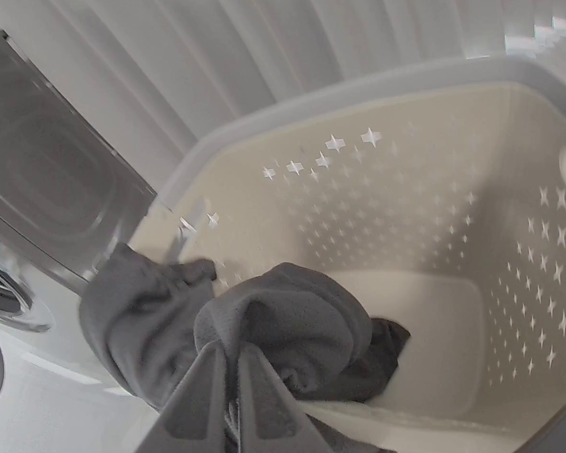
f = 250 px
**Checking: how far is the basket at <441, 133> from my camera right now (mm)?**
Somewhere near 219 millimeters.

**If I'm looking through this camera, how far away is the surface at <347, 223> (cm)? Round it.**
38 centimeters from the camera.

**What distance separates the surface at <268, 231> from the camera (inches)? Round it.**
It's 15 inches away.

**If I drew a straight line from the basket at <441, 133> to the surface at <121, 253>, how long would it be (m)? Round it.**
It's about 0.32 meters.

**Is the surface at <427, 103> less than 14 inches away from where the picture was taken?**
Yes

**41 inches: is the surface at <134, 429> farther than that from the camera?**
No

